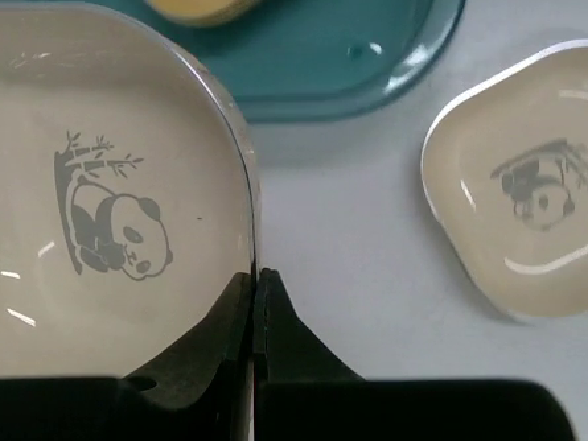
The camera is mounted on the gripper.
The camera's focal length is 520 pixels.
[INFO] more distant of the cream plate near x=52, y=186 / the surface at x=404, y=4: surface at x=404, y=4
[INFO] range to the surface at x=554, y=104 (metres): 0.329
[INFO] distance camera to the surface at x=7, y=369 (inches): 7.4
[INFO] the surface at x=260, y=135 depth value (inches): 14.6
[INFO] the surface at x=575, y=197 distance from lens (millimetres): 328
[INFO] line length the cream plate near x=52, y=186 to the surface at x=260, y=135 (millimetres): 200
